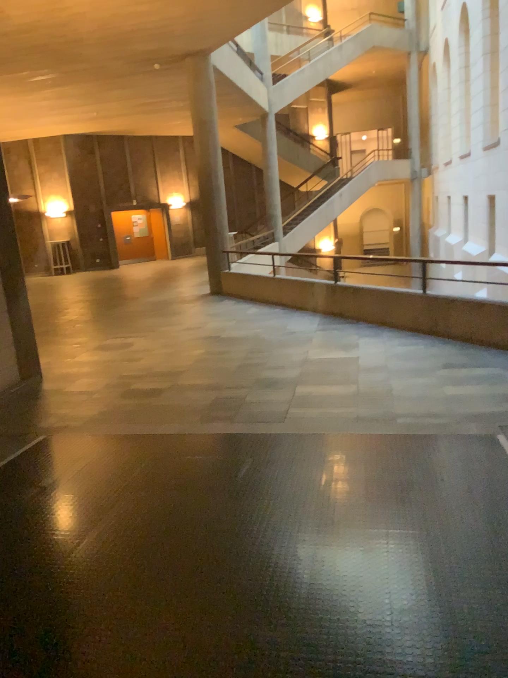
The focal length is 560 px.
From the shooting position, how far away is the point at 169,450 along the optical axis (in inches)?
163

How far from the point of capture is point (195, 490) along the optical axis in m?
3.43

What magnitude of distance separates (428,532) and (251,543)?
0.89 metres

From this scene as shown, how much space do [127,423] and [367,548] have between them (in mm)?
2702

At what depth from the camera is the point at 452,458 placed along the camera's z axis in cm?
366

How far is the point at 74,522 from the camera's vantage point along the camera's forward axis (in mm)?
3135

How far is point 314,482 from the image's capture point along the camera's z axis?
3.44 metres

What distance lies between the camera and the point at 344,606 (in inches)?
89.1

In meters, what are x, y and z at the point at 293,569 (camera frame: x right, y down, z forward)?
(0.19, 1.09, 2.54)

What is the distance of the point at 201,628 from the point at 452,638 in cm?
96

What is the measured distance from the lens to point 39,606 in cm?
242

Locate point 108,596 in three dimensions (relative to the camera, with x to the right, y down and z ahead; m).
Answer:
(-0.64, 1.16, 2.45)

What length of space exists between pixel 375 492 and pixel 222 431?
5.25 feet

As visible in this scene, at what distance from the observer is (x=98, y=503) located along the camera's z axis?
11.0 feet

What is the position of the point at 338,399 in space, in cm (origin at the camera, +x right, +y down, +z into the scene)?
(76, 61, 495)

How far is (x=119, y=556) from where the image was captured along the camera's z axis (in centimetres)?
275
